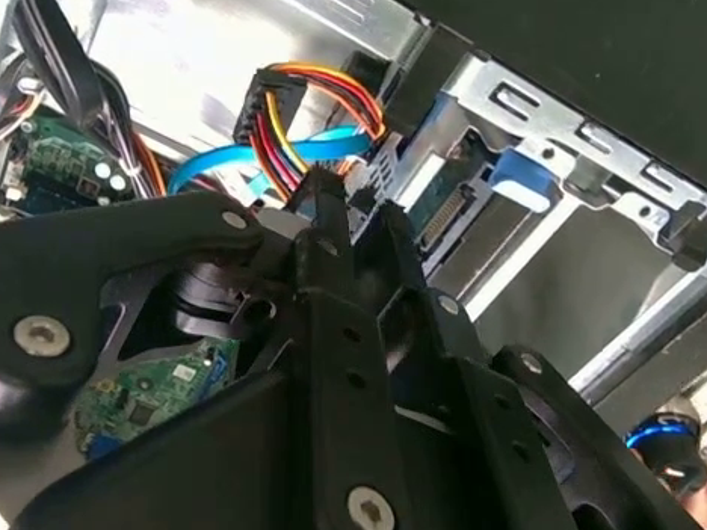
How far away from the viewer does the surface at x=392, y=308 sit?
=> 129 mm
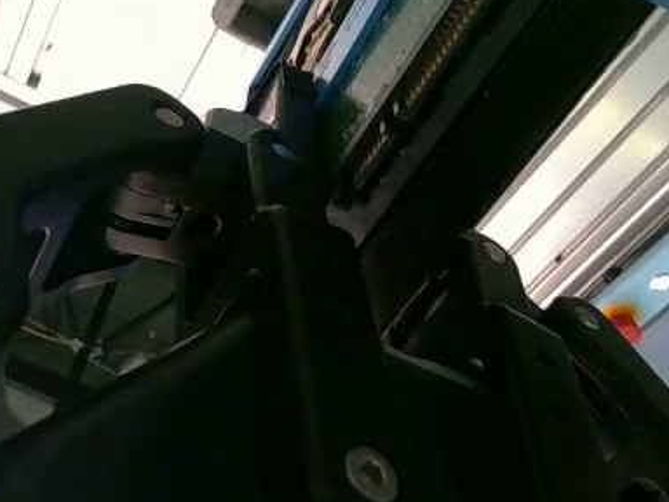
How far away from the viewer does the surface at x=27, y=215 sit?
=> 83 mm
